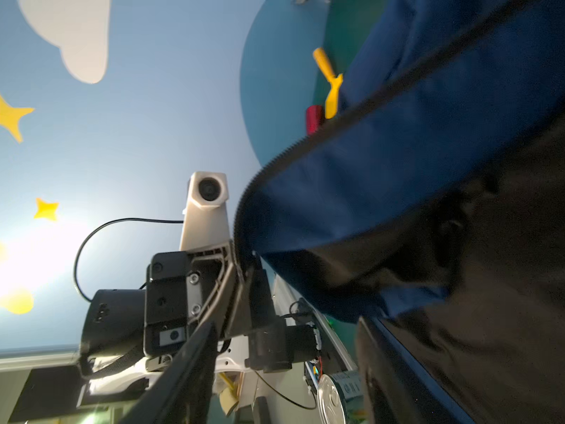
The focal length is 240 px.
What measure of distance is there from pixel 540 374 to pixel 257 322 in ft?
0.65

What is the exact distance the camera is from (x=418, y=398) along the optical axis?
0.06 metres

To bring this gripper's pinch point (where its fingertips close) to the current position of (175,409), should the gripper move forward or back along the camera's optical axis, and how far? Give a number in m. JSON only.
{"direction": "back", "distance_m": 0.033}

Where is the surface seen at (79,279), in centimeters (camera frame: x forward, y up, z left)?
(64.2, -16.8, 54.5)

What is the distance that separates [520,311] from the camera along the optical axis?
18.1 centimetres

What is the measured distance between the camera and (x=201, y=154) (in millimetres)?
651

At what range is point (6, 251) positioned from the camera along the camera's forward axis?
571mm

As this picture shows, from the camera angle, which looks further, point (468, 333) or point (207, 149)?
point (207, 149)

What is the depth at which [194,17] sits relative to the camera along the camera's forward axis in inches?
22.00

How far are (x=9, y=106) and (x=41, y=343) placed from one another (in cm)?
56.7

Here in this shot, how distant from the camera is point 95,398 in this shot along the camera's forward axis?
36.1 centimetres

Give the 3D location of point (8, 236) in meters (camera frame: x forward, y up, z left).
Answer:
(0.564, -0.055, 0.656)

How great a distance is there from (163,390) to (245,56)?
2.332 ft

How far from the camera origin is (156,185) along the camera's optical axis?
0.64m

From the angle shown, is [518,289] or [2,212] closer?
[518,289]

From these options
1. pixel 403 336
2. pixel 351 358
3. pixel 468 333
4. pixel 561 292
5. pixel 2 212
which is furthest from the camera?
pixel 2 212

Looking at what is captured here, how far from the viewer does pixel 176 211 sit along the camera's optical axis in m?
0.67

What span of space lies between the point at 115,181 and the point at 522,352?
757mm

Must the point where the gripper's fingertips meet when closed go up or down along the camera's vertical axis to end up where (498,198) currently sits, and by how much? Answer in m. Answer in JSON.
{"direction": "up", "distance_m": 0.055}

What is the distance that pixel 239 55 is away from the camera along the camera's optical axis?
61.4 centimetres

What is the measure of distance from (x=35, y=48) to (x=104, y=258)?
1.562 ft

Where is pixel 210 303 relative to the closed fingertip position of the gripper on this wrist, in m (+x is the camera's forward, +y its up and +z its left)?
(0.059, -0.010, 0.045)

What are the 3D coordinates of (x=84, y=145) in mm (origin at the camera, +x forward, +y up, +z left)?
(561, 152, 481)

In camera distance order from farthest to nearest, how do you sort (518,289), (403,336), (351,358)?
(351,358) → (403,336) → (518,289)

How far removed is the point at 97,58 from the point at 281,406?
950 millimetres

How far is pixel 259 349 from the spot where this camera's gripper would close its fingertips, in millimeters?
377
